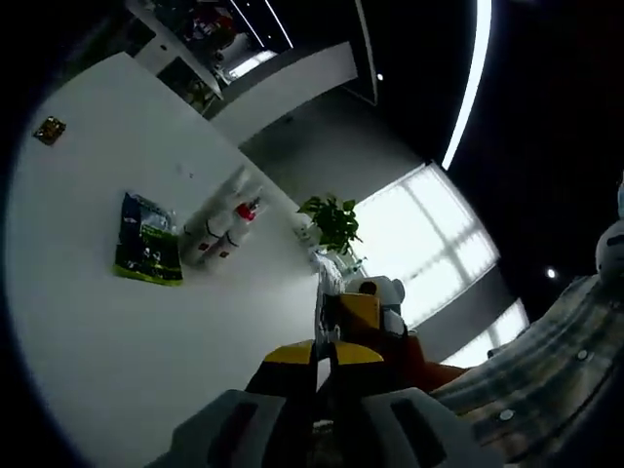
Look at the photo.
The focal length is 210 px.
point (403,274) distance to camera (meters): 2.31
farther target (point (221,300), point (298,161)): point (298,161)
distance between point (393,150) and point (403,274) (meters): 1.72
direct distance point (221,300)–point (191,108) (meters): 0.88
